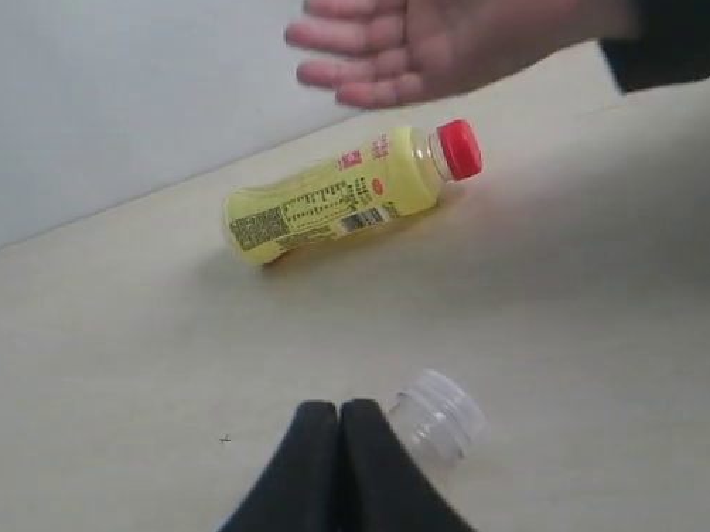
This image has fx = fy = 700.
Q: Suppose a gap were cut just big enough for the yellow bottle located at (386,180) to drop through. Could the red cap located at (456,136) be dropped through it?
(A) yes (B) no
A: A
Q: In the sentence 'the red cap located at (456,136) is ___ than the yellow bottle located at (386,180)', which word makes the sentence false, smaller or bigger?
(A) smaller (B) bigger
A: B
